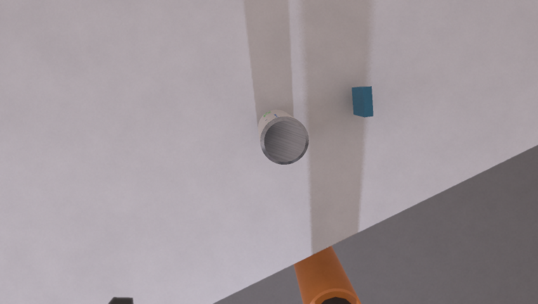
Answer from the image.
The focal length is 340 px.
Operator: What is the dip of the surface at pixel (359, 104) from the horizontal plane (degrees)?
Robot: about 90 degrees
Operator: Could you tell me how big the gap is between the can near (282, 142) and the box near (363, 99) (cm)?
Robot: about 8.9 cm
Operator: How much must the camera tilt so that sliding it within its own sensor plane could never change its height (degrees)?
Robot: about 11 degrees
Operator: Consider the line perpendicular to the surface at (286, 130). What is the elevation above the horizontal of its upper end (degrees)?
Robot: about 90 degrees
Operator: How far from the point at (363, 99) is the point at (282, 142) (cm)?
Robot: about 14.9 cm
